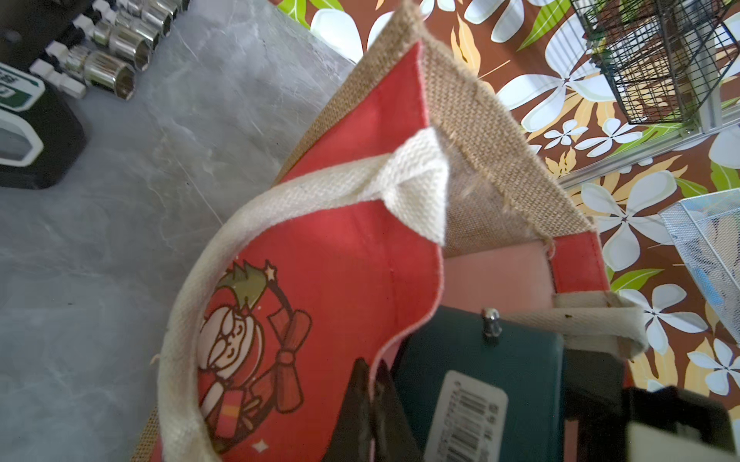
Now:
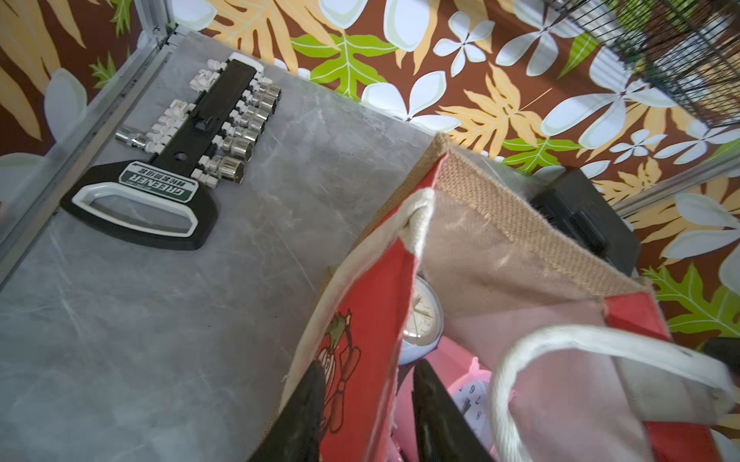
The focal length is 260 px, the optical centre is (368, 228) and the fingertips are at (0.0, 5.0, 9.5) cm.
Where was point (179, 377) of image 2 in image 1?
[13, 382]
